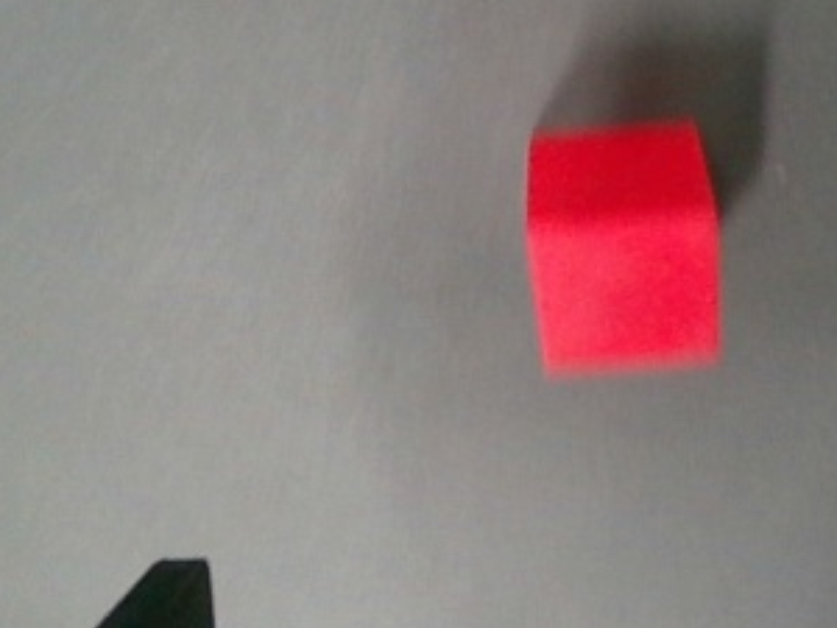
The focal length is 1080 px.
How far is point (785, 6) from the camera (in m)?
0.207
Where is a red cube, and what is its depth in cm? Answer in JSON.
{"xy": [623, 221], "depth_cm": 19.3}
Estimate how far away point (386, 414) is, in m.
0.260
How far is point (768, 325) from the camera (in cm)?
24.7
